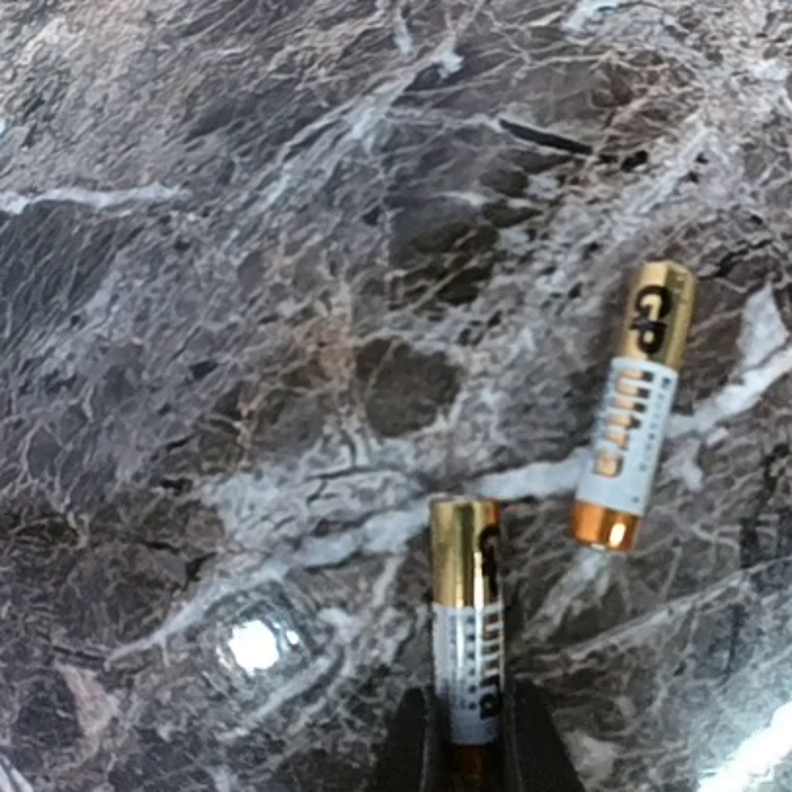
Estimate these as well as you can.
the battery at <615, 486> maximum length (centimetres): 4.4
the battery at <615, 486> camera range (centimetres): 9.2
